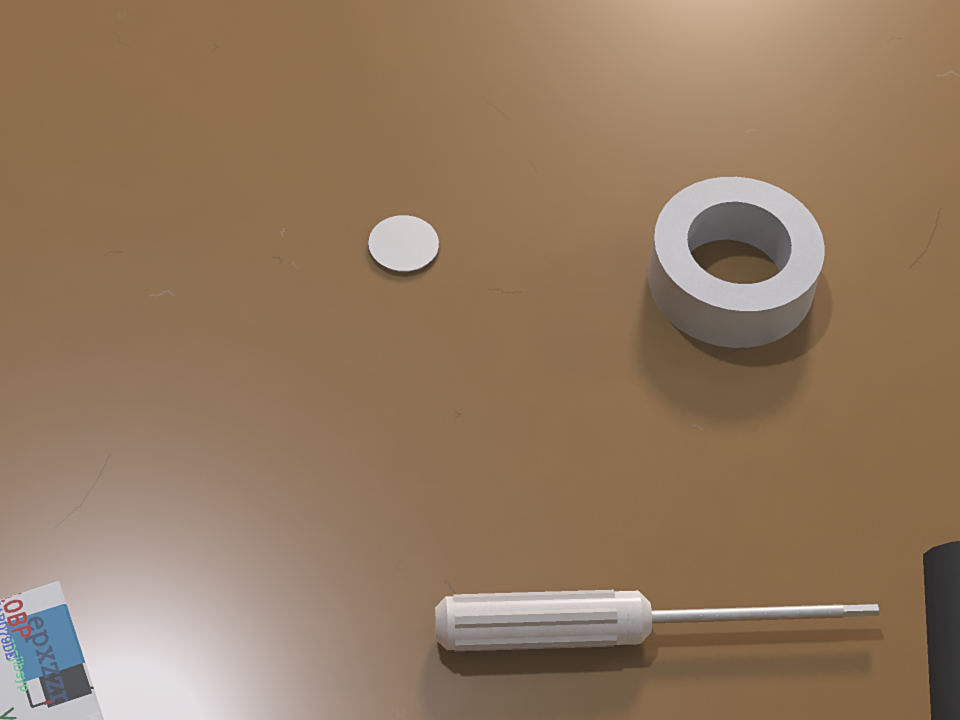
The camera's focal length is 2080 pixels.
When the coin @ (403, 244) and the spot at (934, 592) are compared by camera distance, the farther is the coin @ (403, 244).
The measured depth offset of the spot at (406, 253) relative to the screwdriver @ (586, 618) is nine centimetres.
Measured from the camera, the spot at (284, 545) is fifty-nine centimetres away.
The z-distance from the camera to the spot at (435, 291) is sixty-four centimetres.
